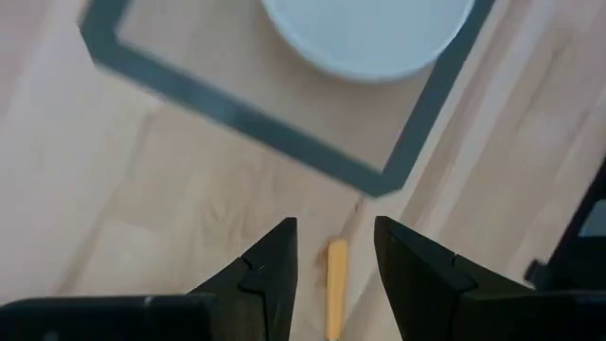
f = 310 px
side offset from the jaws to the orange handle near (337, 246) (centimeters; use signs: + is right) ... +1.9
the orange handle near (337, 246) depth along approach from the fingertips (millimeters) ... 145
